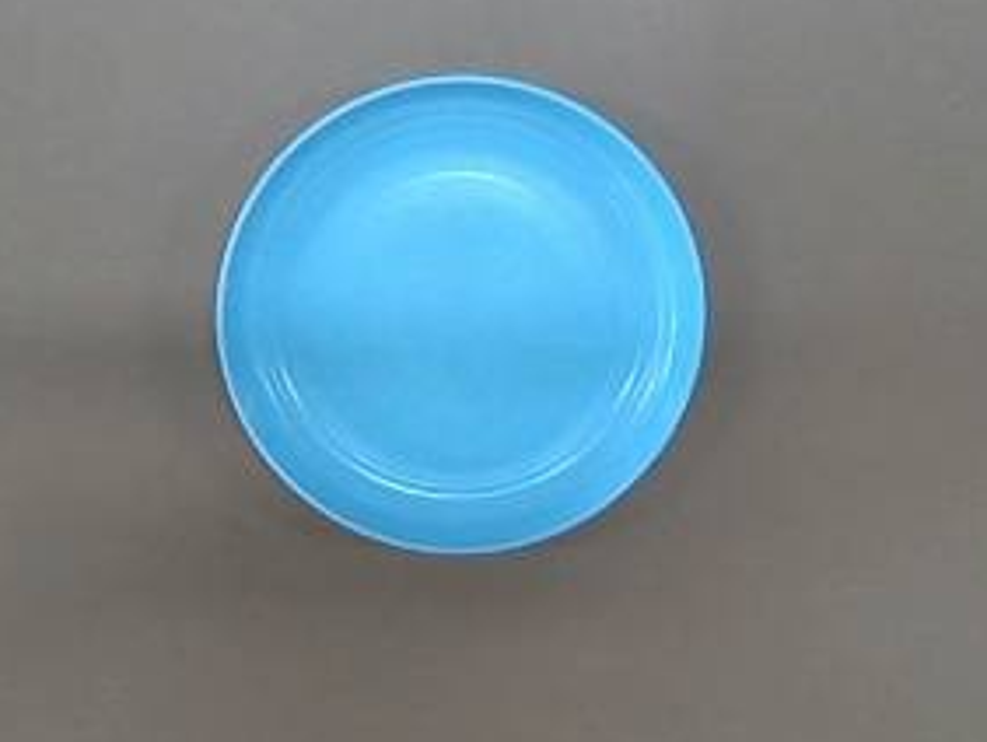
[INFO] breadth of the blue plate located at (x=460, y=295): 19.6 cm
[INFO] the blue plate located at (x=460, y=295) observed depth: 56.3 cm
